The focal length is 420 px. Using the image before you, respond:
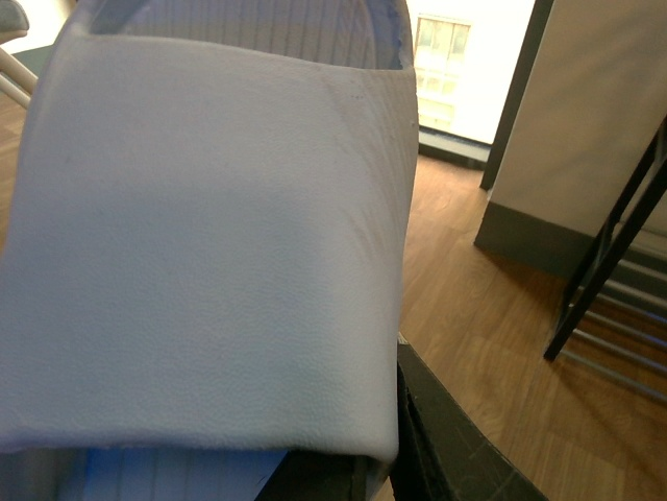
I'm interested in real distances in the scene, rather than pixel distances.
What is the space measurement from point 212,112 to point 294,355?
4.4cm

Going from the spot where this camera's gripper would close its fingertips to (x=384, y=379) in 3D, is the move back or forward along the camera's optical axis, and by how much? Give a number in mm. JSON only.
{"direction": "back", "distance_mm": 28}

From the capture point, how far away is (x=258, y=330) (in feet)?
0.201

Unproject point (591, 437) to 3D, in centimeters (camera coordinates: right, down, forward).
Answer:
(36.0, 25.3, 57.5)

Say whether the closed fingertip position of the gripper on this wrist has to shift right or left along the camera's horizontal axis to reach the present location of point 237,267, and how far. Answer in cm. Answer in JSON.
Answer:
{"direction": "left", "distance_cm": 2.4}

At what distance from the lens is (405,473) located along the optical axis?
0.067m

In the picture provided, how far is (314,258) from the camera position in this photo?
66 millimetres

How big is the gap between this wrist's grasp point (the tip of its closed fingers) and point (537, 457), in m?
0.579

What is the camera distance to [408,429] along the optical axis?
0.067m

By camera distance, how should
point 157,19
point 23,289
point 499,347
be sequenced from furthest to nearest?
1. point 499,347
2. point 157,19
3. point 23,289

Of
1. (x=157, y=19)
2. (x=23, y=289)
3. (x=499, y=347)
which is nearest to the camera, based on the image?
(x=23, y=289)

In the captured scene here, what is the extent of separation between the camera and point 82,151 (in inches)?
2.80

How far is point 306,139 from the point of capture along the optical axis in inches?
2.84

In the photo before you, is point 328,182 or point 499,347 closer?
point 328,182

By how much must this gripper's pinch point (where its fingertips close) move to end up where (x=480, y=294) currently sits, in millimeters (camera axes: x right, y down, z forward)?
(262, 49, 660)

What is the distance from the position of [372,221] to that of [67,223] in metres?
0.051

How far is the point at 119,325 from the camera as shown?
6.1 cm

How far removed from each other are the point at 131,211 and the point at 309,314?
0.108 ft

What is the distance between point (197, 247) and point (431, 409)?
0.046 meters

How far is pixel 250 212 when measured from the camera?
0.217 feet

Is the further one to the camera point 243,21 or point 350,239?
point 243,21

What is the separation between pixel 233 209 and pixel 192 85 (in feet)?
0.086

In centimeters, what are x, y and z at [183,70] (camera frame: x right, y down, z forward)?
(-2.7, -3.4, 7.5)

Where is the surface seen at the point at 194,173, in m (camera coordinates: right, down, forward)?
(-0.023, -0.013, 0.068)

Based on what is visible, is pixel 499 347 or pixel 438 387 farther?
pixel 499 347

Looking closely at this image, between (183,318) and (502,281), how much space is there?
81.1cm

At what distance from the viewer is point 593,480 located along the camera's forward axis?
0.534 metres
